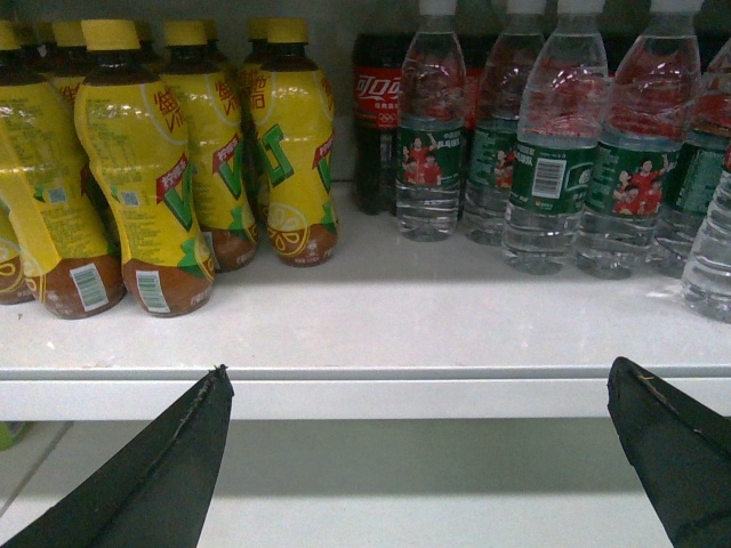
The approach depth from the fingertips to the yellow teas seen at (150, 171) is about 218 millimetres.
The yellow teas seen at (150, 171) is positioned to the gripper's left.
